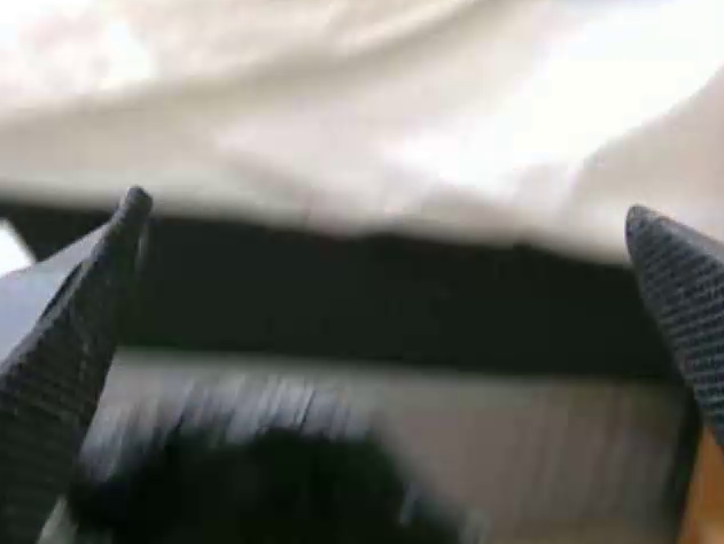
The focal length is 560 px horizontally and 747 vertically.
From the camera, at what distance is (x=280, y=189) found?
0.550m

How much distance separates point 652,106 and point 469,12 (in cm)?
19.6

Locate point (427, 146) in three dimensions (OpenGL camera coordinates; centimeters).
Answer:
(6.2, 9.1, -53.4)

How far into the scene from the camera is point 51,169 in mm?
513

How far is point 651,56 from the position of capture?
545mm

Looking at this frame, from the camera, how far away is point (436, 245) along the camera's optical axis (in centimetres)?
60.8

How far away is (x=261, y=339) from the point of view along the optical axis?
617 mm

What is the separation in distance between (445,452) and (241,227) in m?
0.310

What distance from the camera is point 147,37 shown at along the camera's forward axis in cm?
47.1

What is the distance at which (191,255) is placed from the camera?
58.1 cm

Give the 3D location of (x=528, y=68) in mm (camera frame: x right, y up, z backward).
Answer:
(159, 147, -532)

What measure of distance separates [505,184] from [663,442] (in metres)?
0.369

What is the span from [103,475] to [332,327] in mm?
375

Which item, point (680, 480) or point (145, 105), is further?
point (680, 480)

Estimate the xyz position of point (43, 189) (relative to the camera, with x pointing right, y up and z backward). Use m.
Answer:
(-0.312, 0.060, -0.534)

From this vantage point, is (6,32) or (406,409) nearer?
(6,32)

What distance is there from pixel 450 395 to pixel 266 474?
432 mm

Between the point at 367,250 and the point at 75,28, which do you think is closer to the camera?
the point at 75,28

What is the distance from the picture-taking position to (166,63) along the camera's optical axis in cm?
48.1

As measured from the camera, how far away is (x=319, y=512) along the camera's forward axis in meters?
0.242

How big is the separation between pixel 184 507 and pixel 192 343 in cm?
37.5
